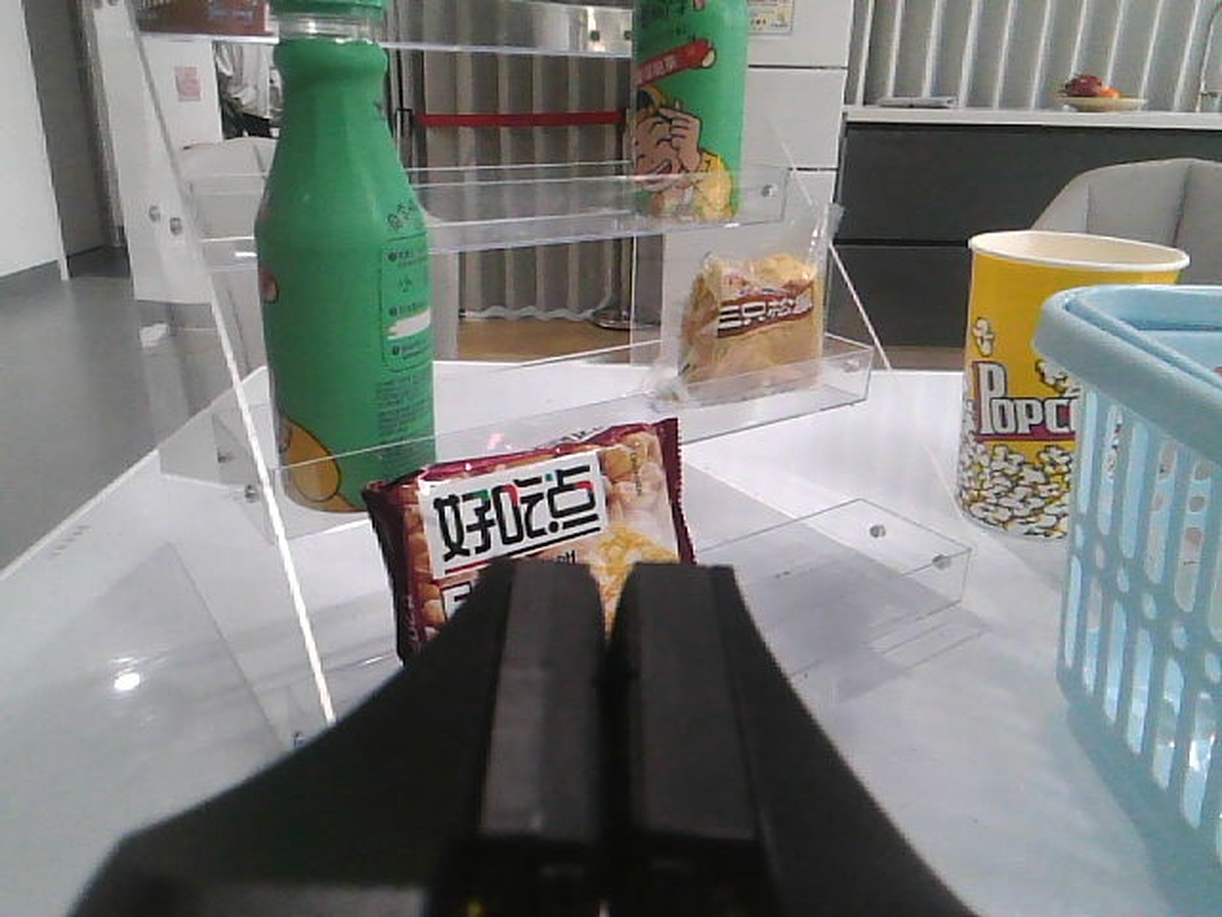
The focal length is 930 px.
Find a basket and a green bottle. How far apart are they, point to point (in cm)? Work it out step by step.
Basket: at (1146, 480), depth ≈ 33.6 cm
Green bottle: at (344, 268), depth ≈ 35.0 cm
Difference across the image ≈ 30.0 cm
Depth difference = 35.0 - 33.6 = 1.4 cm
Total distance = sqrt(difference across the image^2 + depth difference^2) = sqrt(30.0^2 + 1.4^2) = 30.0 cm
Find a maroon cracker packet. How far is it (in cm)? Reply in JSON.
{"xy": [547, 526], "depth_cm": 37.5}
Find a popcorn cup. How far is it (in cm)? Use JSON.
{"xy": [1041, 383], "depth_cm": 55.6}
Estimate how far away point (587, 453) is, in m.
0.389
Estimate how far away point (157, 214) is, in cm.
43.9
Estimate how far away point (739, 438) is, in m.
0.761
